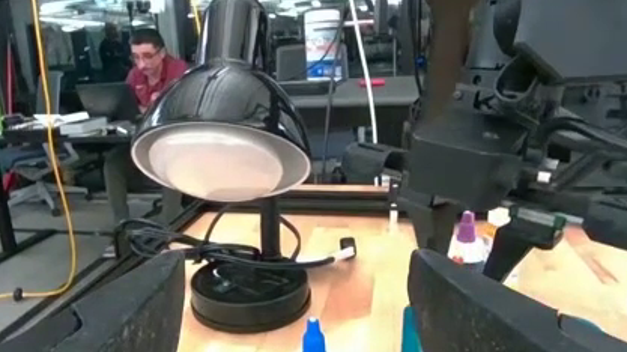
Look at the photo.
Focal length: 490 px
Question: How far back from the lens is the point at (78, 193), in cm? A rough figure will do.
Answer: 371 centimeters or so.

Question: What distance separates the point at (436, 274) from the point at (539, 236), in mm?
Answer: approx 227 millimeters

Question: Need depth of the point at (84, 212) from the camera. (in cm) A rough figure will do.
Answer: Maybe 344 centimeters.

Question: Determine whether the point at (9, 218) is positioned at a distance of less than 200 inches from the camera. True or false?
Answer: true

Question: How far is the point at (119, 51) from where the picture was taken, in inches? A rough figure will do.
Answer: 142 inches, roughly.

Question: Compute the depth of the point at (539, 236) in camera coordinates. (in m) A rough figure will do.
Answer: Roughly 0.30 meters from the viewpoint.

